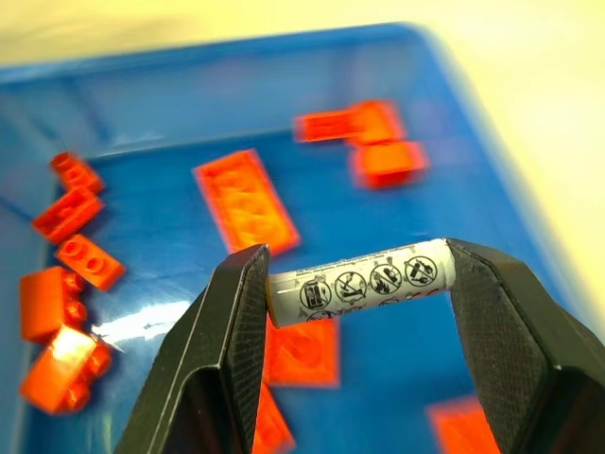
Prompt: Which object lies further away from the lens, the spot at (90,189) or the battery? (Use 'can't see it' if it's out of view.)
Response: the spot at (90,189)

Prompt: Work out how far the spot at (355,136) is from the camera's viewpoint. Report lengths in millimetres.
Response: That's 225 millimeters.

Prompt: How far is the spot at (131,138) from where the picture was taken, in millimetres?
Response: Roughly 214 millimeters.

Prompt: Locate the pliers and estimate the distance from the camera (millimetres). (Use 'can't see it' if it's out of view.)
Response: can't see it

